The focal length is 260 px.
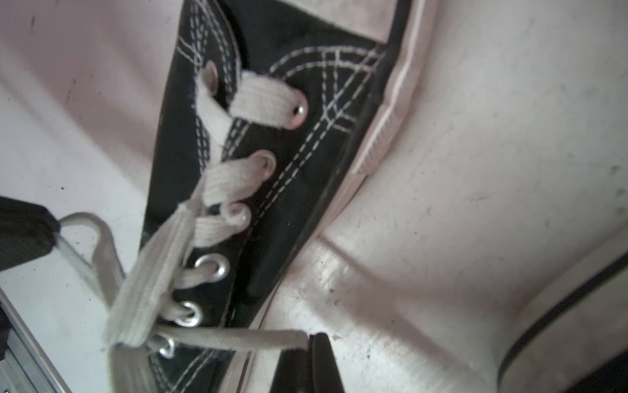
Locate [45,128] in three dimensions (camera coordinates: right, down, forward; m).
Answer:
(-0.191, -0.045, 0.182)

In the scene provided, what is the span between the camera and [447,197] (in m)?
0.09

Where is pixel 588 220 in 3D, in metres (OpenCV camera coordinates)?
(0.082, 0.007, 0.078)

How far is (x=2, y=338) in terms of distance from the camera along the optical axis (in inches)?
9.80

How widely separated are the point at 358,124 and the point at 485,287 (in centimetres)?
7.1

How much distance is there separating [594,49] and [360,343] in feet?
0.40

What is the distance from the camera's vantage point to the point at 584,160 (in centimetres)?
7.7

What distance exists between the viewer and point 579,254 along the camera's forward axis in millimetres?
80

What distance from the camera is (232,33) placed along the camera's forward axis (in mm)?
74

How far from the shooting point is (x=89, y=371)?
20.3cm

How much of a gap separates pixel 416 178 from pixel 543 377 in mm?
60

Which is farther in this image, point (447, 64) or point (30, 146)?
point (30, 146)

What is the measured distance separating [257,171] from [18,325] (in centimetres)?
33.8

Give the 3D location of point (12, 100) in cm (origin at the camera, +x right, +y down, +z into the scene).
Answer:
(-22.9, -6.7, 19.5)

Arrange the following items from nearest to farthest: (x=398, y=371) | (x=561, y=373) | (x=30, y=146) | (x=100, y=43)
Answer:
(x=561, y=373) < (x=398, y=371) < (x=100, y=43) < (x=30, y=146)

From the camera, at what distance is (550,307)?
72 mm

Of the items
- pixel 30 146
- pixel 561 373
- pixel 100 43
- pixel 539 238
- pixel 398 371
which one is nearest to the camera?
pixel 561 373

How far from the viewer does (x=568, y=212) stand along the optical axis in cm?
8.0

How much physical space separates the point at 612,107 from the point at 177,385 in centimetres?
17.6

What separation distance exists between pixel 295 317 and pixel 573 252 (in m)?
0.11

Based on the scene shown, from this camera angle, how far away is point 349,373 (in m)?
0.12

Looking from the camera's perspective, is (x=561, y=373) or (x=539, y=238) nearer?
(x=561, y=373)

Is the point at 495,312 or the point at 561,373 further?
the point at 495,312
